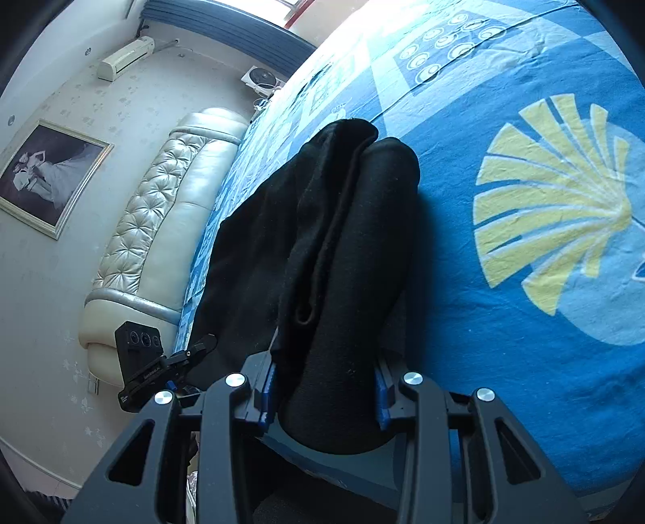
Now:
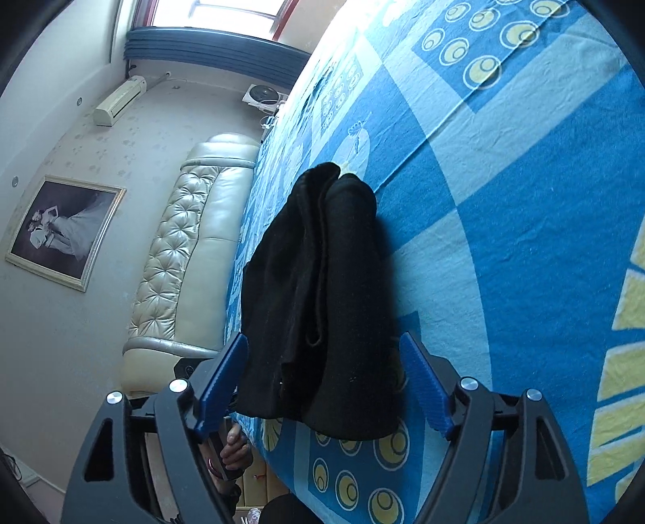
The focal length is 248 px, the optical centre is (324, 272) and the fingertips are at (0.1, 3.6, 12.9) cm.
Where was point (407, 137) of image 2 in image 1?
[371, 112]
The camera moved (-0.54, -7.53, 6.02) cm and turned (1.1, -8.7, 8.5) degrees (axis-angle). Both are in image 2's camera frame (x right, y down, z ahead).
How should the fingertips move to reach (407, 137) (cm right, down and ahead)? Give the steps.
Match in image 1: (371, 112)
Lens distortion: too large to triangulate
Depth ≈ 16.1 cm
Right of the camera ≈ 6.3 cm
Down from the camera ≈ -10.3 cm
Offset = (right, down, depth) - fingertips = (6.3, -10.3, 16.1) - (0.1, 3.6, 12.9) = (6.2, -13.9, 3.2) cm
Would the fingertips close on that exact spot? no
